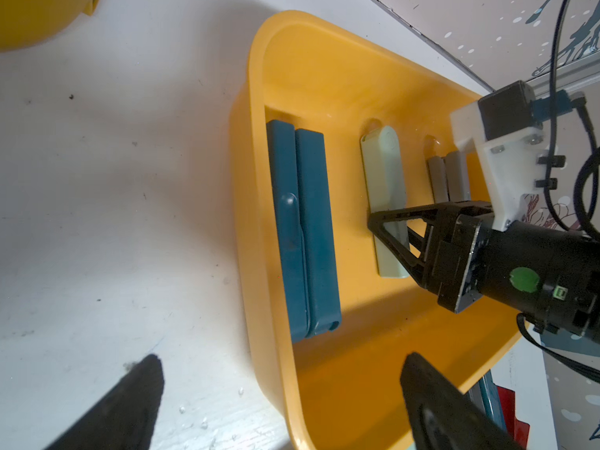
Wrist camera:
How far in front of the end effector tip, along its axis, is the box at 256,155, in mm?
63

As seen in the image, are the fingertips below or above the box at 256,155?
below

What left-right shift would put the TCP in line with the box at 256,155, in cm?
left by 1.2

